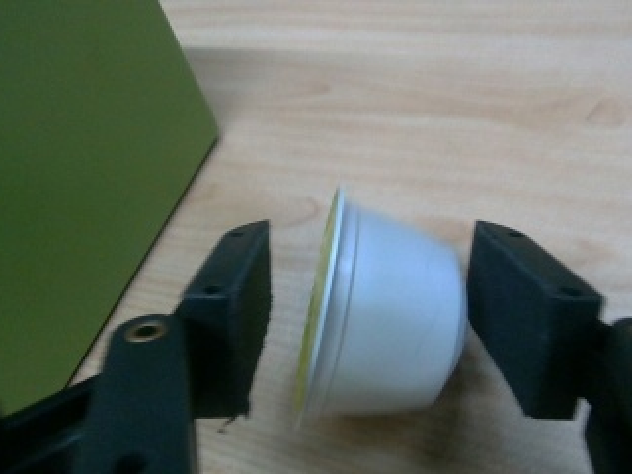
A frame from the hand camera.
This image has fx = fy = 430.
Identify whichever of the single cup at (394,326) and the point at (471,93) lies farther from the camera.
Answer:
The point at (471,93).
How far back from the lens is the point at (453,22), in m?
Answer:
~0.195 m.
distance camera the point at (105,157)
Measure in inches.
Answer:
~4.9 in.
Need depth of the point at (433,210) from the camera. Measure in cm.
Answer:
~13.8 cm.
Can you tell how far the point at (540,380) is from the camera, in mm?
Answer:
~70 mm.
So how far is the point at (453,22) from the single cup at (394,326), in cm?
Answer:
~16.8 cm.
